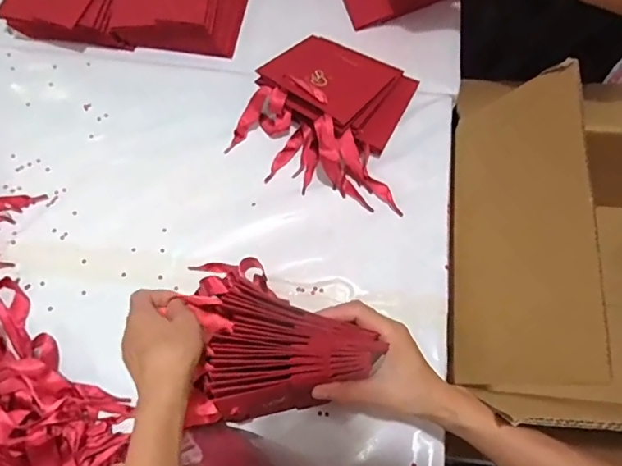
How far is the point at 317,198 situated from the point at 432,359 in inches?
9.49

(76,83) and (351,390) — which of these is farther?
(76,83)

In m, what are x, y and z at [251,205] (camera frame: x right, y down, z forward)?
(-0.077, -0.036, 0.627)

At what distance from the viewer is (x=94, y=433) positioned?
50.6 centimetres

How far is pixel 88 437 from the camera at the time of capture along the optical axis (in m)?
0.501

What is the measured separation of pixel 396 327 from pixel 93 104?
0.517 meters

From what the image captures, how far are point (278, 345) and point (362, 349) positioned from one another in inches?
2.90

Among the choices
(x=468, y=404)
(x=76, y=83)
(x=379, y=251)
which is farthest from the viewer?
(x=76, y=83)

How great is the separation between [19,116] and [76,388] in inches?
15.28

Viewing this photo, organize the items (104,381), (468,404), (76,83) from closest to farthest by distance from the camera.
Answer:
(468,404) < (104,381) < (76,83)

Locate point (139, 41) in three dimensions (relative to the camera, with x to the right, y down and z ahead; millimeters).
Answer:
(-254, -284, 719)

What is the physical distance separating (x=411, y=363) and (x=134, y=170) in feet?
1.418

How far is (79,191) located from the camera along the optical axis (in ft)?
2.062

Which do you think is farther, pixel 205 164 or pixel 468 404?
pixel 205 164

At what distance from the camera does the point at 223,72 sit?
27.69 inches

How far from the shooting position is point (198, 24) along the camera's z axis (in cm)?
66.9

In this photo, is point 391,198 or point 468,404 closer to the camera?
point 468,404

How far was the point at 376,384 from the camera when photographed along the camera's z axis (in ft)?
1.436

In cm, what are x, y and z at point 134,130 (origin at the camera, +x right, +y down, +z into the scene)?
(-24.1, -14.1, 66.4)

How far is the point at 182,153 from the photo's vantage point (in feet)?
2.147

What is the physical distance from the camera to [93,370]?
1.782 feet

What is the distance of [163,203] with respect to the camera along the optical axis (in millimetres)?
626

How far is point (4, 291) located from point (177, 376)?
0.326m
